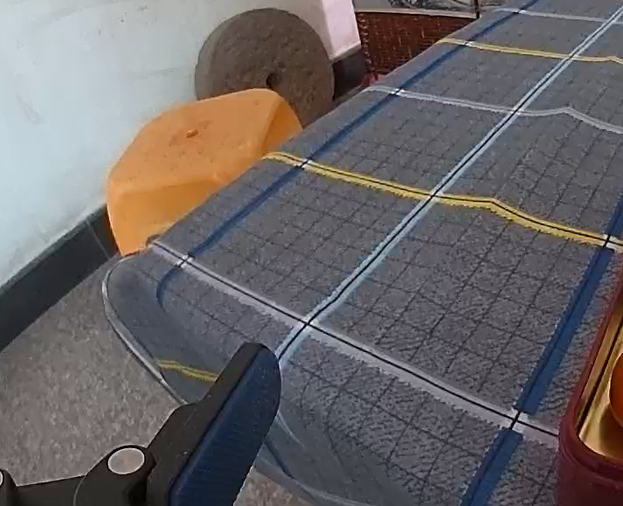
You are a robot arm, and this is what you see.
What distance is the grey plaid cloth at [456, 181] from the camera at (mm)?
303
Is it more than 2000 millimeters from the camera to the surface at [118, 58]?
no
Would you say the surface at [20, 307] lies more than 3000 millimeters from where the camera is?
no
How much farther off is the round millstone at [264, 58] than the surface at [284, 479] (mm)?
1115
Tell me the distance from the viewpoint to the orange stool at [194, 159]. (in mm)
794
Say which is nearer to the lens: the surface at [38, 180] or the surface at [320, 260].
surface at [320, 260]
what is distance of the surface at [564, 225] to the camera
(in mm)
250
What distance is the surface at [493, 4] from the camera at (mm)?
1297
